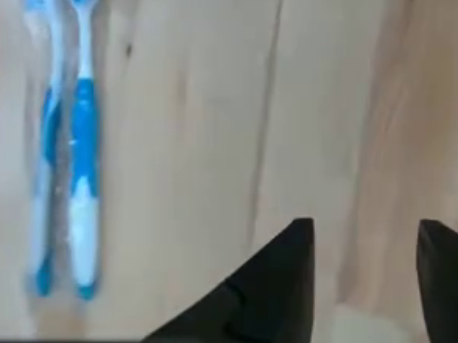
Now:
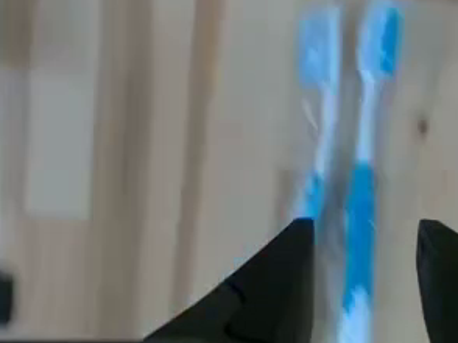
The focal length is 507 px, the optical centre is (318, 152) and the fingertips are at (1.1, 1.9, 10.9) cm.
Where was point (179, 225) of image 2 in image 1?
out of view
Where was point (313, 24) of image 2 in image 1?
out of view
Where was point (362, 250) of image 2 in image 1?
[86, 149]
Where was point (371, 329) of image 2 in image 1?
[99, 213]
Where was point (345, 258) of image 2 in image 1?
[72, 155]
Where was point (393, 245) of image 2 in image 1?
[112, 147]
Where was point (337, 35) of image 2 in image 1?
out of view
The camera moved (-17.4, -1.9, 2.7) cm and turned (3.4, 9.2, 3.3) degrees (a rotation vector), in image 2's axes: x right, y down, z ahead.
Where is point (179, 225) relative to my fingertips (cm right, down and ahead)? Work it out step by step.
Match in image 1: out of view, so can't triangulate
Depth ~ 22.3 cm
Right of the camera = (x - centre x) * depth / focal length = (179 - 318) * 22.3 / 507 = -6.1 cm
Down from the camera = (y - centre y) * depth / focal length = (225 - 152) * 22.3 / 507 = 3.2 cm
From the fingertips = (right, down, depth) - fingertips = (-6.1, 3.2, 22.3) - (1.1, 1.9, 10.9) = (-7.2, 1.3, 11.4) cm
Between the fingers? no
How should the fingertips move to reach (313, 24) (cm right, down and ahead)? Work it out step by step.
Match in image 1: out of view, so can't triangulate
Depth ~ 19.1 cm
Right of the camera = (x - centre x) * depth / focal length = (313 - 318) * 19.1 / 507 = -0.2 cm
Down from the camera = (y - centre y) * depth / focal length = (24 - 152) * 19.1 / 507 = -4.8 cm
From the fingertips = (right, down, depth) - fingertips = (-0.2, -4.8, 19.1) - (1.1, 1.9, 10.9) = (-1.3, -6.7, 8.2) cm
Between the fingers? no
